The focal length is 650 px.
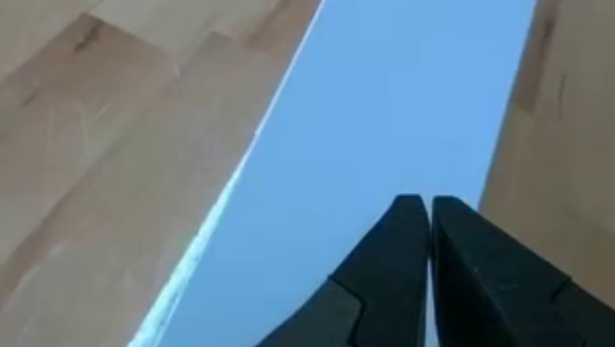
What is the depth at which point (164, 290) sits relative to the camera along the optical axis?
0.191m

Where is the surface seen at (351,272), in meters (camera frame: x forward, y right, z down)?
(0.077, 0.005, 0.011)

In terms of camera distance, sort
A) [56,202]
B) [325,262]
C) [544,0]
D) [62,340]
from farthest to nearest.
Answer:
1. [544,0]
2. [56,202]
3. [62,340]
4. [325,262]

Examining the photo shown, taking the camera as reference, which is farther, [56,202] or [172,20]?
[172,20]

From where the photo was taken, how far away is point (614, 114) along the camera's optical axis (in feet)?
0.896

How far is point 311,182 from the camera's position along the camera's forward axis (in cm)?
12.6

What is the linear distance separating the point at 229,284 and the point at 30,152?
0.391 feet

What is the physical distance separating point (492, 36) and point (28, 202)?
141 mm

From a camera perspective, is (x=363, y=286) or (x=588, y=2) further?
(x=588, y=2)

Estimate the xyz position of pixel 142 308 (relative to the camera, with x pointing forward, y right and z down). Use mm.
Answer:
(186, -45, 37)

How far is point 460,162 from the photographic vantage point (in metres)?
0.128

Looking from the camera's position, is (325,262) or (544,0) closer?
(325,262)

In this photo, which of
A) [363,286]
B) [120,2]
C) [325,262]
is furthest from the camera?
[120,2]

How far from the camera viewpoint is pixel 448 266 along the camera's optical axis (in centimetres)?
8.6

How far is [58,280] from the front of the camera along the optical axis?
0.186 metres

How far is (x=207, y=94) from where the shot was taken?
0.773 feet

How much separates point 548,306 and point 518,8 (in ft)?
0.322

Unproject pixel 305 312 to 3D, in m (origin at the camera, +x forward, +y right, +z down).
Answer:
(0.068, 0.000, 0.014)

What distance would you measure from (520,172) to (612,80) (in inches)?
3.40

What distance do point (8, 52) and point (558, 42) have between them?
0.767 feet

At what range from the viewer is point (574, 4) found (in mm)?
318

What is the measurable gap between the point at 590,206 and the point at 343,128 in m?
0.149

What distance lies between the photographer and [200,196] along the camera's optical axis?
210mm
